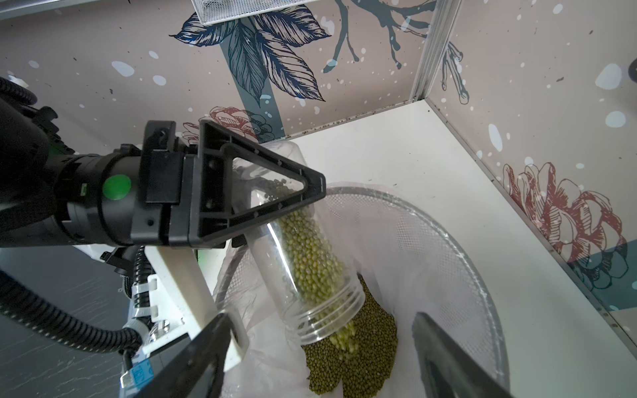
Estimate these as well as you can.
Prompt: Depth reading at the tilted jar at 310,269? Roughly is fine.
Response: About 0.15 m.

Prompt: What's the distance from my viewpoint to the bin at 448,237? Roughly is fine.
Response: About 0.21 m.

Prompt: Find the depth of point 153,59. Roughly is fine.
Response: About 0.47 m.

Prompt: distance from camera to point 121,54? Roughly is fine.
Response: About 0.45 m.

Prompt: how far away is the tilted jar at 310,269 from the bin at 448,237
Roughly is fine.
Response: About 0.14 m.

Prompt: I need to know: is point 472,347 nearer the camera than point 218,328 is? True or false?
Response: False.

